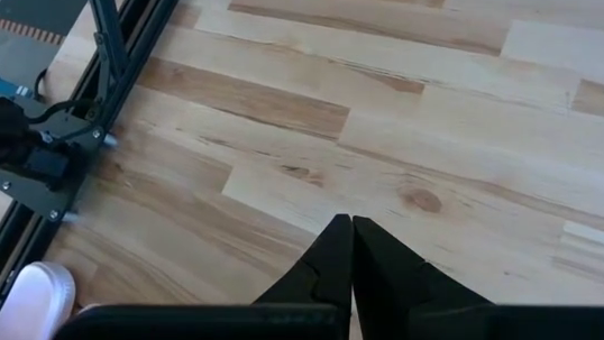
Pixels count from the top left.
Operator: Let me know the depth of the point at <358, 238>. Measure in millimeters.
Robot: roughly 88 mm
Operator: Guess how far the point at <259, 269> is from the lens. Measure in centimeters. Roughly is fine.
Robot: roughly 36 cm
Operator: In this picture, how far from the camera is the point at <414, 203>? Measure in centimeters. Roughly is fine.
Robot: roughly 33 cm
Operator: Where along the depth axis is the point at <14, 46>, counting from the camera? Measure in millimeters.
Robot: roughly 2234 mm
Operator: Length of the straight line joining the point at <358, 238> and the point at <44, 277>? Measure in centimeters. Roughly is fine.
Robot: roughly 46 cm
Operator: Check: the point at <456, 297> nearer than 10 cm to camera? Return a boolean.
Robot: true
